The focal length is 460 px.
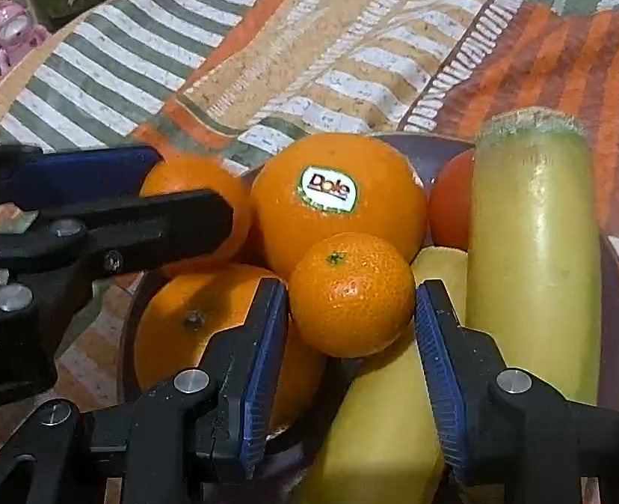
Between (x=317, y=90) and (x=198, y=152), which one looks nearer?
(x=317, y=90)

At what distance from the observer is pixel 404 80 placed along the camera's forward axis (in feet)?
0.755

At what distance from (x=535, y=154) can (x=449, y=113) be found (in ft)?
0.406

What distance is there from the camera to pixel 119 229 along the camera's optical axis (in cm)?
10.1

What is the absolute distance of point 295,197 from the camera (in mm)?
146

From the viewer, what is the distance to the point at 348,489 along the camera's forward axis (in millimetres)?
106

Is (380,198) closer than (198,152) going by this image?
Yes

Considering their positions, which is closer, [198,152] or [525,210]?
[525,210]

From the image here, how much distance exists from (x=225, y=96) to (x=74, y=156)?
16.3 centimetres

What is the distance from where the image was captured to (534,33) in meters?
0.232

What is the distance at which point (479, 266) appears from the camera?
0.384ft

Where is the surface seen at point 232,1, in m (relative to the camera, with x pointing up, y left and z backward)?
(0.200, 0.066, -0.334)

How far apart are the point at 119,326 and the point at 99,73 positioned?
0.701 ft

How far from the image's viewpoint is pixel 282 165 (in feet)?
0.511

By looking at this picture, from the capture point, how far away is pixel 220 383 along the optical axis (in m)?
0.082

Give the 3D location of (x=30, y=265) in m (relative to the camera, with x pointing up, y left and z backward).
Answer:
(-0.004, 0.053, -0.076)

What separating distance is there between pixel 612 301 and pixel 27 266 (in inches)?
6.60

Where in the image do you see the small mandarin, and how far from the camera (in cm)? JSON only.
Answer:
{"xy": [353, 293], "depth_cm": 11.2}
